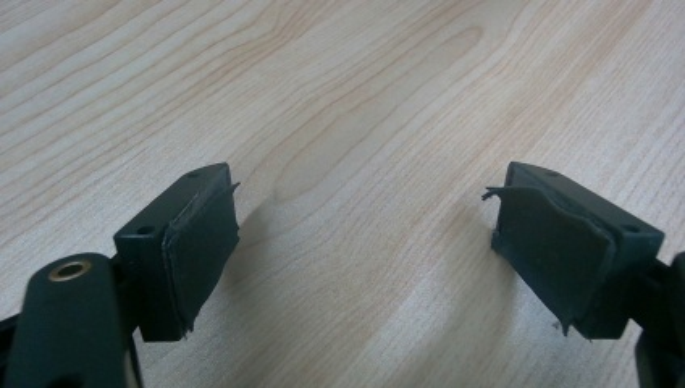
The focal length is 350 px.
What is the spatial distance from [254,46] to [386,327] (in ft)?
0.363

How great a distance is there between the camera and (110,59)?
0.131 meters

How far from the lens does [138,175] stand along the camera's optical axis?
0.366ft

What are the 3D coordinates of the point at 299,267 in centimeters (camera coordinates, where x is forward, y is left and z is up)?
(10.0, 1.2, -2.1)

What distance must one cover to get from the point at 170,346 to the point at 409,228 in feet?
0.240

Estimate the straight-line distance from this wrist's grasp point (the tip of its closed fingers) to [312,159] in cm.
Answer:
2.7

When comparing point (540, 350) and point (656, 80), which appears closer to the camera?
point (540, 350)

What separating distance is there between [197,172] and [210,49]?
7.0cm

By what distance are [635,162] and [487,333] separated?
0.078 meters

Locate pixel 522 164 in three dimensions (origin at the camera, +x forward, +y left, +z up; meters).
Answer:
(0.088, -0.046, 0.007)

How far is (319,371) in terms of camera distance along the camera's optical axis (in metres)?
0.090

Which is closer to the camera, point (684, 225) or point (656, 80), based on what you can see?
point (684, 225)

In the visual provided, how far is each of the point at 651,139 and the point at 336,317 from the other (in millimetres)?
121

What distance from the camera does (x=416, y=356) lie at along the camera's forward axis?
0.091 meters

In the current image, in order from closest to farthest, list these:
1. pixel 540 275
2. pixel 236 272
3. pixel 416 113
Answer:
pixel 540 275 < pixel 236 272 < pixel 416 113

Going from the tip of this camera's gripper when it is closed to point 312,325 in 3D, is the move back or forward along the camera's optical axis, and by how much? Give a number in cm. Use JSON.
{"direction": "back", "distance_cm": 1.9}

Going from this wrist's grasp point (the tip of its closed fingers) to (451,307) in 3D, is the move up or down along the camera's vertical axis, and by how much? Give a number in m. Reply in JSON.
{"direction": "down", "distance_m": 0.025}

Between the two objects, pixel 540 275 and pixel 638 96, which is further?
pixel 638 96

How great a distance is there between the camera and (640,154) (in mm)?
116

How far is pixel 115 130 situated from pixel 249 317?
0.080 m

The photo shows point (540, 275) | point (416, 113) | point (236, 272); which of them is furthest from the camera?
point (416, 113)

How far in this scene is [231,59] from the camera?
0.131m

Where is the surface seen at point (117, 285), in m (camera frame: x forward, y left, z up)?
(0.061, 0.039, -0.016)

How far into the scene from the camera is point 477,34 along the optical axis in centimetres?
13.7

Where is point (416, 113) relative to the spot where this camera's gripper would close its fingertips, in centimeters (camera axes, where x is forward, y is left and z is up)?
(0.9, -1.5, 3.4)

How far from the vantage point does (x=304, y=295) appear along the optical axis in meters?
0.097

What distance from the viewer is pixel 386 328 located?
0.094 meters
